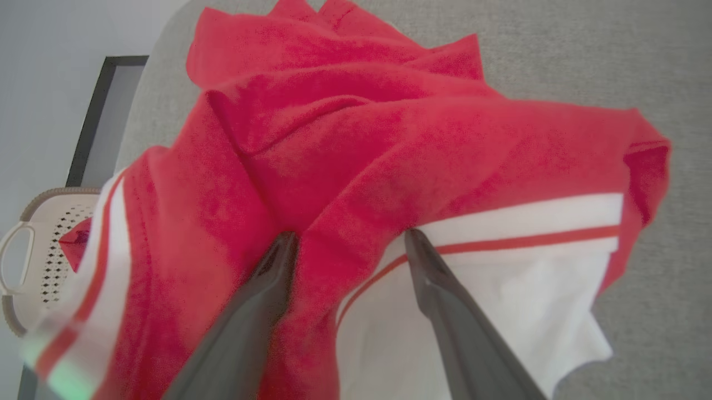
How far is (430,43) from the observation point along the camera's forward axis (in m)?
0.181

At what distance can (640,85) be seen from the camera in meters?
0.155

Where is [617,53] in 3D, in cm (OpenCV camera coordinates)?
(16.8, -8.8, 16.4)

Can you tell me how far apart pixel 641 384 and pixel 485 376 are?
0.130 metres

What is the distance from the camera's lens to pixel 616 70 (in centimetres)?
16.0

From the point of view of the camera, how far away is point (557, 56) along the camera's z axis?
168 millimetres

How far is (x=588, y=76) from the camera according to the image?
0.528ft

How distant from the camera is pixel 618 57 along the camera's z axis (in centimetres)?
16.3

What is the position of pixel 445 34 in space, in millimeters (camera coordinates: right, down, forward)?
(62, -106, 183)

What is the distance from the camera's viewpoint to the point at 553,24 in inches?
6.93

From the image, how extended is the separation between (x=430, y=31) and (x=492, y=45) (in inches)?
1.62

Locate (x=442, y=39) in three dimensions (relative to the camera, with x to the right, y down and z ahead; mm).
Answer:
(60, -102, 181)

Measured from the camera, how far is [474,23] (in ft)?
0.600

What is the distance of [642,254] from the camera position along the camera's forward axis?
129mm
